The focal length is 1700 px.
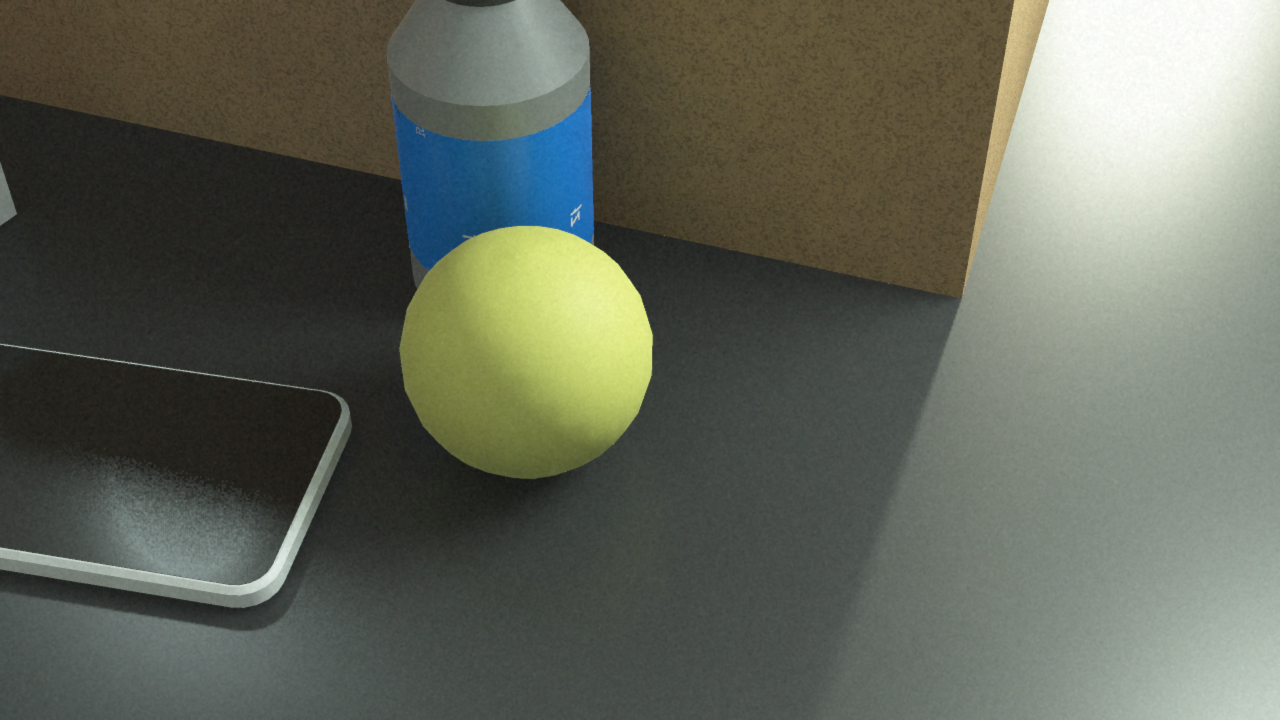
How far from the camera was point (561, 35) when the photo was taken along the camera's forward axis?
18.13 inches

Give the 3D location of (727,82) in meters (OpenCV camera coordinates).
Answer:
(0.025, -0.080, 0.491)

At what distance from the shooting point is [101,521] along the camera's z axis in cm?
44.1

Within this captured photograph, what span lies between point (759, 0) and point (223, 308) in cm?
18.4

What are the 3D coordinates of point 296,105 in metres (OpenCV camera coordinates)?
(-0.111, -0.082, 0.552)

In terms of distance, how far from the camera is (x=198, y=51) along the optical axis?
55.0 cm

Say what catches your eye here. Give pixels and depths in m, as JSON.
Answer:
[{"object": "ball", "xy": [526, 352], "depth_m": 0.417}]

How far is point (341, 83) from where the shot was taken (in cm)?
53.9

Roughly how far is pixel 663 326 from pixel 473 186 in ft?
0.25

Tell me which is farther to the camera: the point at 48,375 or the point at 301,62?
the point at 301,62

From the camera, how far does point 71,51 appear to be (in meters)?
0.57

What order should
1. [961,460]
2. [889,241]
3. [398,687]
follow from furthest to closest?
1. [889,241]
2. [961,460]
3. [398,687]

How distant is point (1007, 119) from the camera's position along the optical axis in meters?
0.54

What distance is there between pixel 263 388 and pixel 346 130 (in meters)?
0.11

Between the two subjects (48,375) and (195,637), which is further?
(48,375)

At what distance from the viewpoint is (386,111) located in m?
0.54

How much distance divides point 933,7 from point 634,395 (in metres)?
0.13

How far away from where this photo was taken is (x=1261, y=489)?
0.46m
